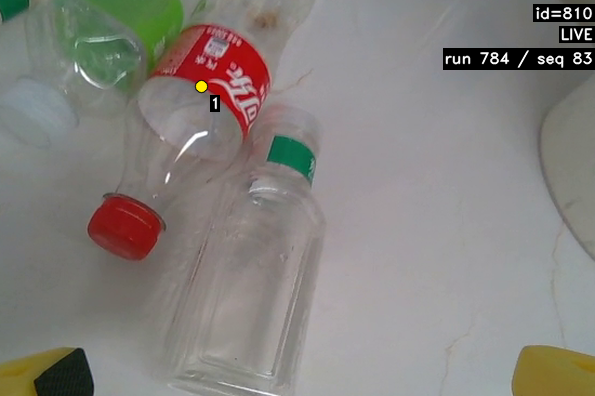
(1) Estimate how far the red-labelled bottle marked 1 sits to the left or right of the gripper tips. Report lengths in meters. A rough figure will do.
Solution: My estimate is 0.05 metres to the left.
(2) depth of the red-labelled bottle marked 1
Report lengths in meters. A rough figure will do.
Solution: The depth is 0.21 metres.
